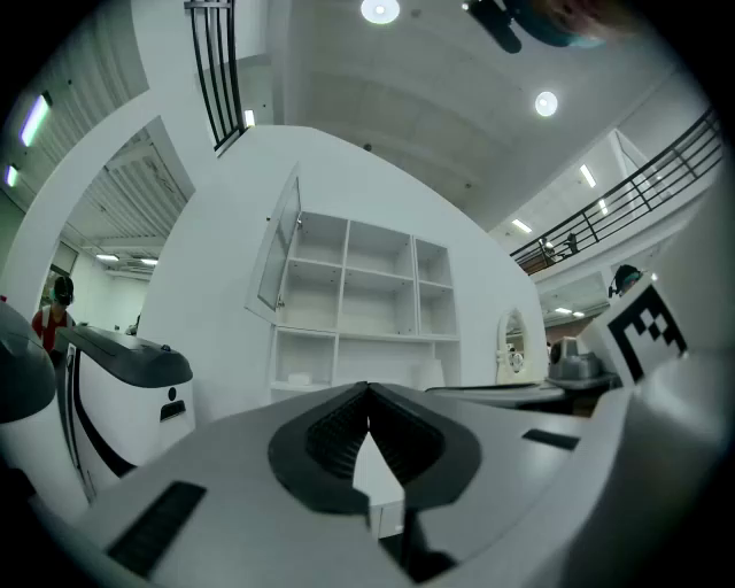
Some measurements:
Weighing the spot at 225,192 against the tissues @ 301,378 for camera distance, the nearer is the tissues @ 301,378.
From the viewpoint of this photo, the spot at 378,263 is 1.190m away.
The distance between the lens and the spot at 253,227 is 1.024m.
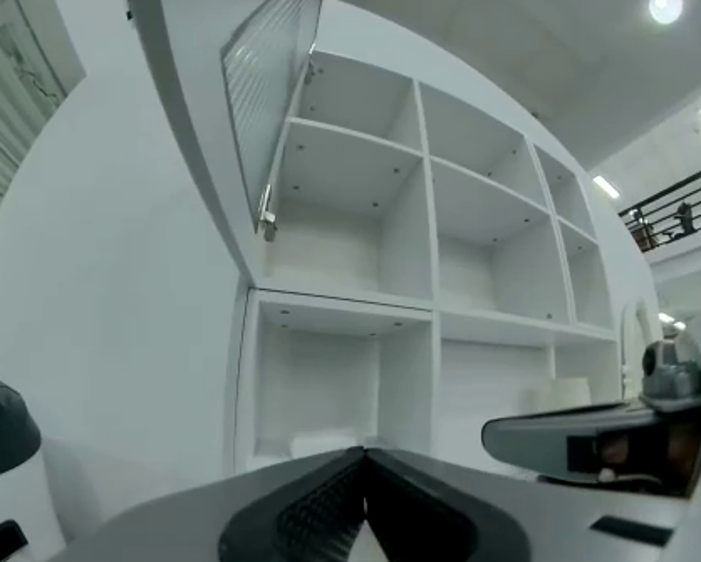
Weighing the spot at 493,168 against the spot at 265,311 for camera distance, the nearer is the spot at 265,311.
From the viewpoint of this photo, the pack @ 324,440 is 0.335m away.
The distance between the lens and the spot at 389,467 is 0.077m.
